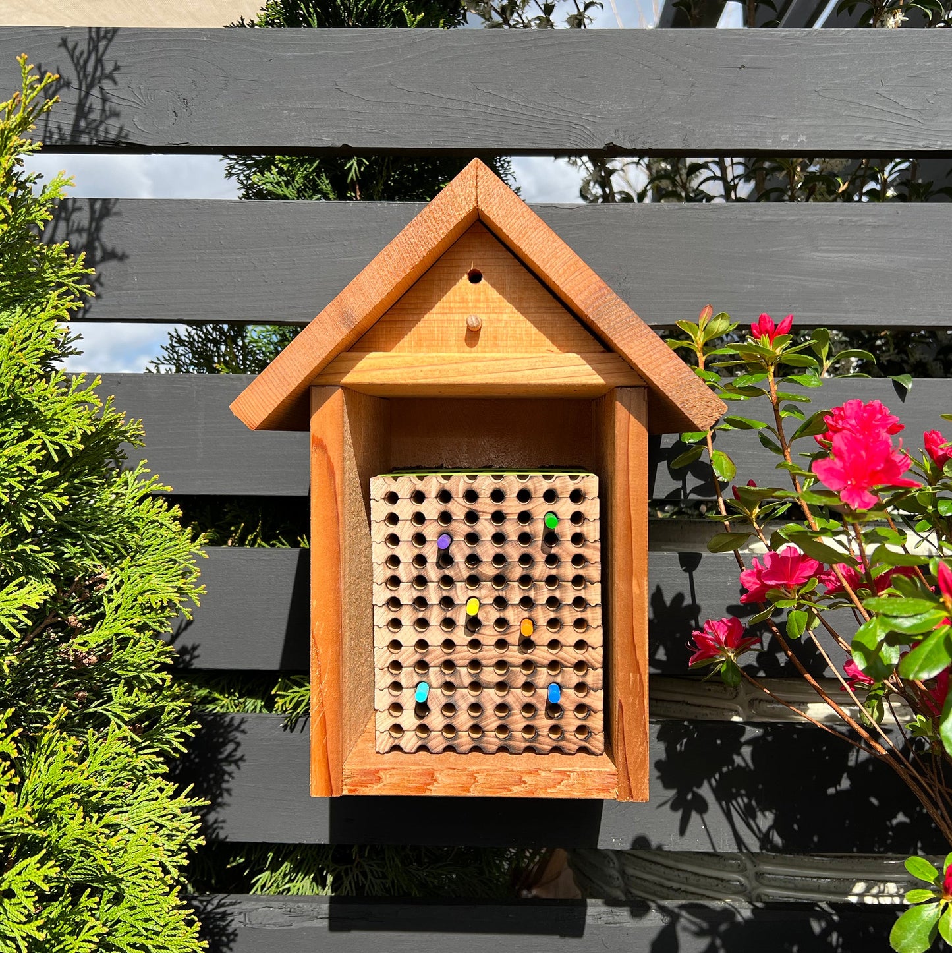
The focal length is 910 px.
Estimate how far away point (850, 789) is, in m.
0.681
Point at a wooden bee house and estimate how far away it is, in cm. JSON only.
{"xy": [480, 508], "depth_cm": 53.4}
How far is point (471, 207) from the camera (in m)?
0.512
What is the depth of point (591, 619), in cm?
53.6
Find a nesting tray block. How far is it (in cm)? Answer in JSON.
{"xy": [503, 621], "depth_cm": 54.7}
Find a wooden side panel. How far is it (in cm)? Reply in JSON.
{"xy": [625, 581], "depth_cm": 52.0}
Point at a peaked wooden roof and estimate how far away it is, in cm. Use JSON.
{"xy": [422, 251], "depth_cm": 51.0}
